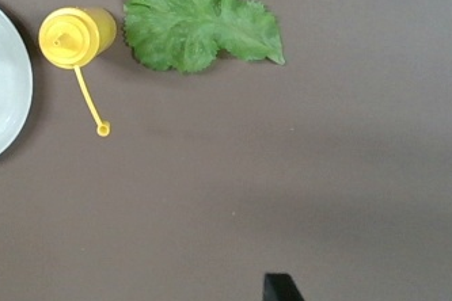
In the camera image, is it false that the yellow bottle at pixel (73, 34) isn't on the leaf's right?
No
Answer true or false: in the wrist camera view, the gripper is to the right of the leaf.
False
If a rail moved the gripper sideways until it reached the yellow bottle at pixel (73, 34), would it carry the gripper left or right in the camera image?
Left
